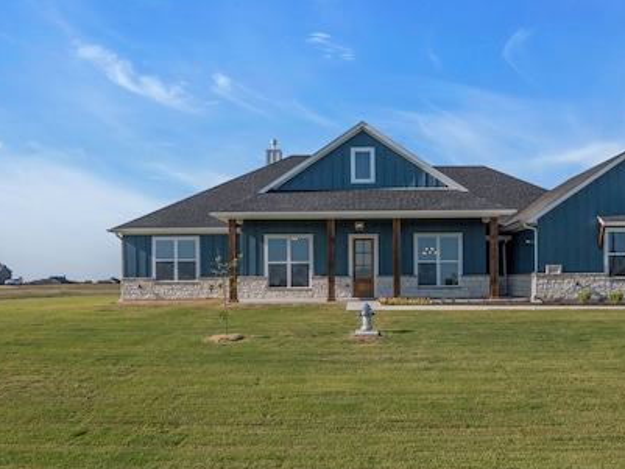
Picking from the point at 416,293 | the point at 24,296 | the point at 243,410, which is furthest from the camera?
the point at 24,296

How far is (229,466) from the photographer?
5.16 meters

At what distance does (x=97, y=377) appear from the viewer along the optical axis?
8339 mm

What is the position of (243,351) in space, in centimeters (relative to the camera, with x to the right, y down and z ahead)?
(-119, 207, 980)

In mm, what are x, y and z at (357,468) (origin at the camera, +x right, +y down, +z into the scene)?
(420, 2181, 4987)

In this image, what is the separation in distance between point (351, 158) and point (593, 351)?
1328 centimetres

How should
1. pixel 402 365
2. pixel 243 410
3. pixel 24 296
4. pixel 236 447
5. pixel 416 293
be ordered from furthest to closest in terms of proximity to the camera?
pixel 24 296
pixel 416 293
pixel 402 365
pixel 243 410
pixel 236 447

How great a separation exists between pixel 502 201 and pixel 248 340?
16.0 m

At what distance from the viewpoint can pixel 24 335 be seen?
1170cm

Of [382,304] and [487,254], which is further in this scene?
[487,254]

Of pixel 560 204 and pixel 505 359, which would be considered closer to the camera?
pixel 505 359

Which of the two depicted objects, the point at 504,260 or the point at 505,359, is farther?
the point at 504,260

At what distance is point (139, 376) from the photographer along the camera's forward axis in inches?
331

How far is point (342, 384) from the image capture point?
303 inches

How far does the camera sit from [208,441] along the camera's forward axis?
5850mm

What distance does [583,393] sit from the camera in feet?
22.7

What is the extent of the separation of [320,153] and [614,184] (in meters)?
10.5

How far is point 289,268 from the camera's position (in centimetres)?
2077

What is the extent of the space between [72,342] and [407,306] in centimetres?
922

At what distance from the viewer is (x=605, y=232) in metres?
18.0

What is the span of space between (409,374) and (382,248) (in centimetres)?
1237

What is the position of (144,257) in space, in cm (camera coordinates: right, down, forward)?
(-654, 98, 2258)

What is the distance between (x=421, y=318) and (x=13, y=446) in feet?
31.1
